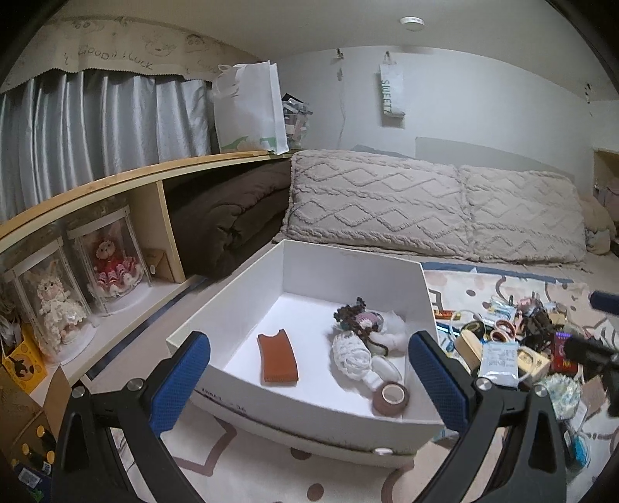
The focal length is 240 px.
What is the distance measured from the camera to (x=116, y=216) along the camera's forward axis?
37.9 centimetres

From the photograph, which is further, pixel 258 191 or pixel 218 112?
pixel 218 112

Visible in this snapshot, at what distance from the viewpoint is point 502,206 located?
634 mm

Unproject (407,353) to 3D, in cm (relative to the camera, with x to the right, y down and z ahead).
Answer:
(15.8, 13.8, 33.4)

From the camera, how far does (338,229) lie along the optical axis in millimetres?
745

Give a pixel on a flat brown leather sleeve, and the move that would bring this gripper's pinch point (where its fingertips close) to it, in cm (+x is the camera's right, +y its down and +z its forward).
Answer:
[277, 361], offset (-3.9, 9.9, 17.9)

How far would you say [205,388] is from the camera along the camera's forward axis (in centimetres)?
20.3

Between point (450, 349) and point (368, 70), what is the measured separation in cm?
133.5

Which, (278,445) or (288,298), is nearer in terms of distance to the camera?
(278,445)

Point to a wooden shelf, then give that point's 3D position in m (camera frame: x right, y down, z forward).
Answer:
(115,181), at (-0.347, -0.153, 0.309)

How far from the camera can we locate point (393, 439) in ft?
0.487

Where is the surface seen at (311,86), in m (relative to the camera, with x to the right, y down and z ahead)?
(0.029, -1.023, 1.074)

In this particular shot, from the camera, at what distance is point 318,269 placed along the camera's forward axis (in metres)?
0.452

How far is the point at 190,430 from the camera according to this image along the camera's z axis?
20.9 cm

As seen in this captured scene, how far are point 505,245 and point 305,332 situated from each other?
2.470ft

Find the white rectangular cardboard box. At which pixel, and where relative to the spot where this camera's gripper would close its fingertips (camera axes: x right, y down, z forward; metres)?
(350,263), offset (0.080, -0.038, 0.298)

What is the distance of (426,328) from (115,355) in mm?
534

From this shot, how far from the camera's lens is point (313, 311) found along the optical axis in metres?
0.443

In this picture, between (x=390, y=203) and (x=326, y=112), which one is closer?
(x=390, y=203)

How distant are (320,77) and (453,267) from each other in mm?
1208
